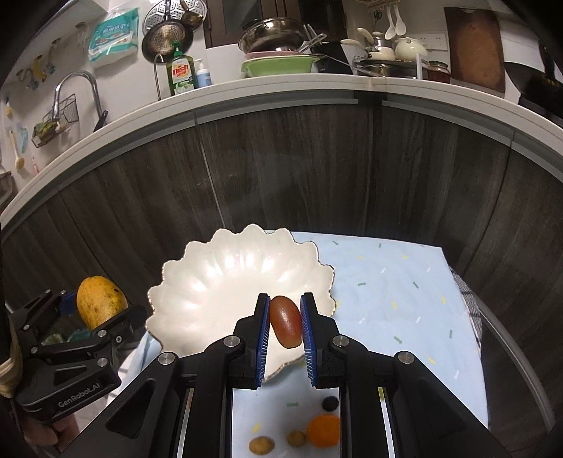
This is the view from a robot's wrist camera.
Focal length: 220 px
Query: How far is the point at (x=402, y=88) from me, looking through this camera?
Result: 32.8 cm
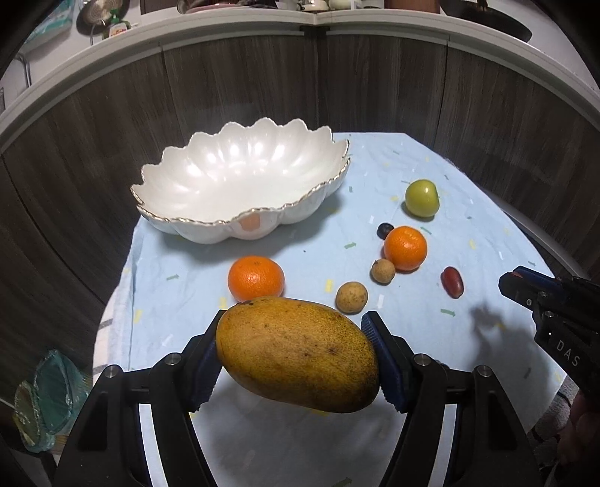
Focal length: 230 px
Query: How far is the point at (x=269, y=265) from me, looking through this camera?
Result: 18.6 cm
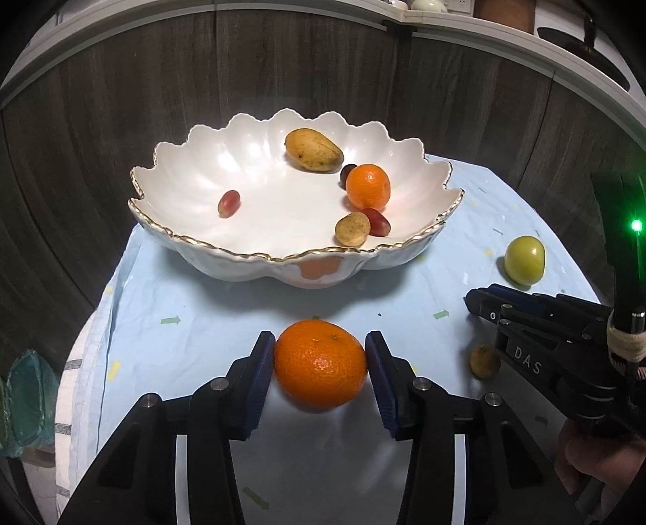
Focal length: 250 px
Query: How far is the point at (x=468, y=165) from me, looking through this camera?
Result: 38.2 cm
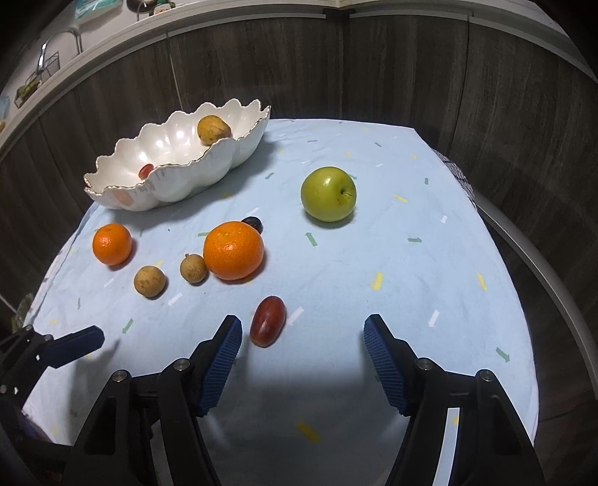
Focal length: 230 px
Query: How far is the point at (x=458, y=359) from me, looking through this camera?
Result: 11.3 cm
